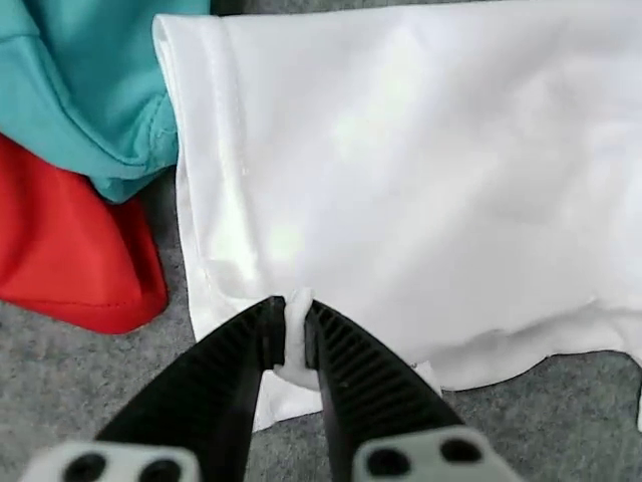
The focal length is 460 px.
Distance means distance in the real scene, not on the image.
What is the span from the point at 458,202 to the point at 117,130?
123 millimetres

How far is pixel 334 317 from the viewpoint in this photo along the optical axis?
0.385 feet

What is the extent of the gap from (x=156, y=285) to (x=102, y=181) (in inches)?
1.79

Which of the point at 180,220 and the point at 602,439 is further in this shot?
the point at 602,439

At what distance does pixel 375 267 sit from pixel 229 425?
0.319 ft

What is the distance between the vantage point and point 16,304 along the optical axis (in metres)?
0.161

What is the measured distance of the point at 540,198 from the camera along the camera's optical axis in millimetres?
184

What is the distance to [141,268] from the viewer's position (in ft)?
0.550

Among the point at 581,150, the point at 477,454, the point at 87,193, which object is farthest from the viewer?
the point at 581,150

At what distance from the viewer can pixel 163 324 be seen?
0.180 meters

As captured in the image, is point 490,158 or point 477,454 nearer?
point 477,454

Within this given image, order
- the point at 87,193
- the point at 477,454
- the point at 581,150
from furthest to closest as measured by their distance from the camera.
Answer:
the point at 581,150 > the point at 87,193 > the point at 477,454

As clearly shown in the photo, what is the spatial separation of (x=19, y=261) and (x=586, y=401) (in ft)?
0.757

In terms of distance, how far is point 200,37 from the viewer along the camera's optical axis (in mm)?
146

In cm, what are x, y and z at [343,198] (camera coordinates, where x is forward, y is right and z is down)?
(16.7, 1.3, -1.4)

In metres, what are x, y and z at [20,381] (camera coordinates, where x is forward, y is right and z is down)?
(0.176, -0.111, 0.056)

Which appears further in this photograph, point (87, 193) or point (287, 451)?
point (287, 451)

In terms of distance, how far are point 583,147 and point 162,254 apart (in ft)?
0.571

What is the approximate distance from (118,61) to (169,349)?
106 mm

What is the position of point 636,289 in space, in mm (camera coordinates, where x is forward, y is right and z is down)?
(180, 129, 22)

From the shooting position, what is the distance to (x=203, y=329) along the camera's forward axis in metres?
0.170

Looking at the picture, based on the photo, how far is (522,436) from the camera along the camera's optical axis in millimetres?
195

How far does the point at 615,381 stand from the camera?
0.651 ft
